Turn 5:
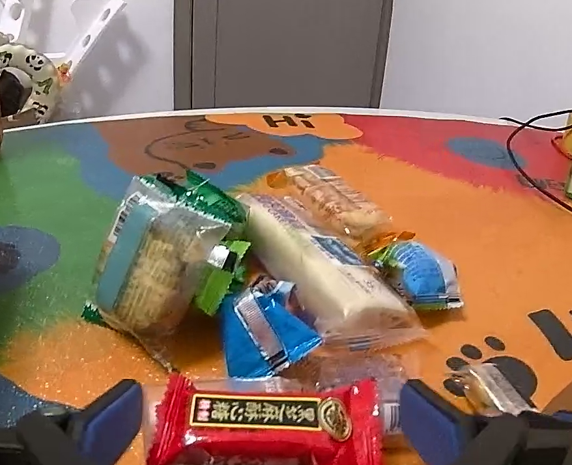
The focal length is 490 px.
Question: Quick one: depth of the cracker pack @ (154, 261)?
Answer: Maybe 0.195 m.

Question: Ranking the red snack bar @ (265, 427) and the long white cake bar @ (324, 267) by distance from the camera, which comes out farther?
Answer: The long white cake bar is farther.

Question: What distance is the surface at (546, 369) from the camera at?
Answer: Its depth is about 0.217 m.

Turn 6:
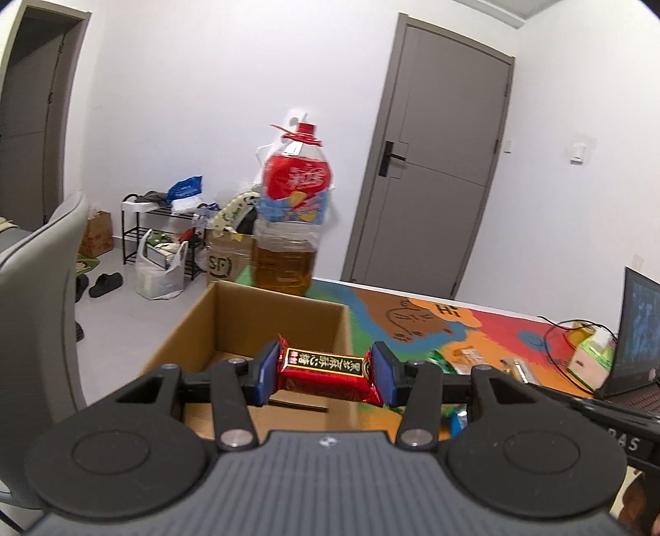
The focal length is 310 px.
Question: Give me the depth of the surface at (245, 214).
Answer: 1.652 m, roughly.

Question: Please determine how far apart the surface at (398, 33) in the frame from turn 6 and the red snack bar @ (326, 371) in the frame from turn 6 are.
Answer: That's roughly 2.113 m.

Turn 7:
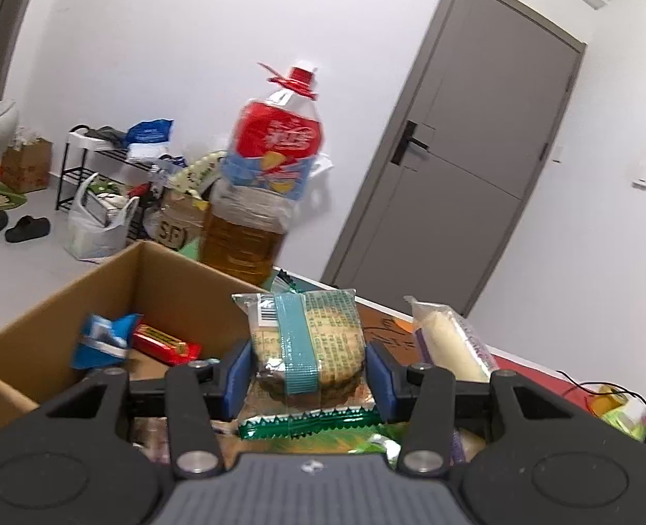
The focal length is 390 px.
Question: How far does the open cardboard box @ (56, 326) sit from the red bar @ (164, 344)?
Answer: Around 0.114 m.

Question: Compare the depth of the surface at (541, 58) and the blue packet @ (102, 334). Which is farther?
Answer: Probably the surface at (541, 58).

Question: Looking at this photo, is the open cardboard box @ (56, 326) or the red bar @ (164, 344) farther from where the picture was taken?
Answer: The red bar is more distant.

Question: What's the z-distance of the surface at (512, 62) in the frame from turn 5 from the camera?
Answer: The depth is 1.186 m.

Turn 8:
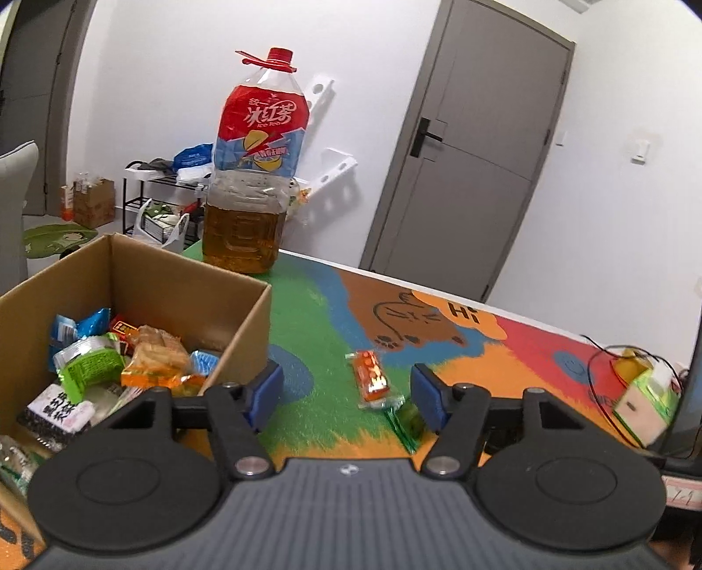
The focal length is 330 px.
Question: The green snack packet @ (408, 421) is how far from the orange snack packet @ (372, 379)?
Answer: It's about 0.050 m.

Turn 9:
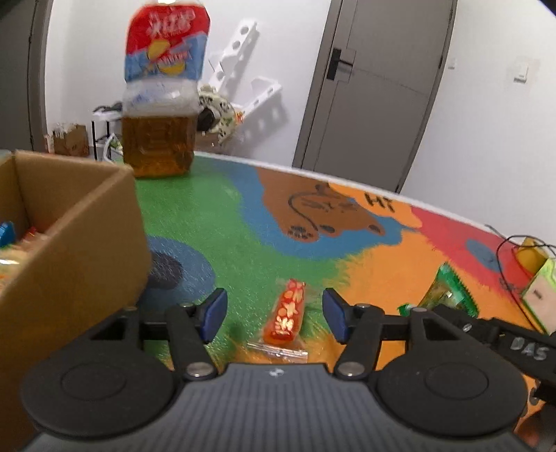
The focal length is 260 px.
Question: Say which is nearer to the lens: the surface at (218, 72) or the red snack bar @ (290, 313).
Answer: The red snack bar @ (290, 313), by the look of it.

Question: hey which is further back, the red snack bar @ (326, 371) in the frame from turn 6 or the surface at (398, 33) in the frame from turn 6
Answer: The surface at (398, 33) in the frame from turn 6.

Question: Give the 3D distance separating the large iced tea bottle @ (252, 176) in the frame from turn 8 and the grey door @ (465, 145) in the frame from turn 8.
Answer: Around 1.616 m, point to point.

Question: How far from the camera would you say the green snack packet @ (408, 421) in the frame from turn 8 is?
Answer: About 0.245 m from the camera.

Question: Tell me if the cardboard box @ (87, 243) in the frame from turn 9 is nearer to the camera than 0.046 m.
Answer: No

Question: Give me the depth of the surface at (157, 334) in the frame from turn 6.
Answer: It's 1.374 m away.

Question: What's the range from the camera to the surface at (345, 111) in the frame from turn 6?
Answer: I'd say 1.691 m.

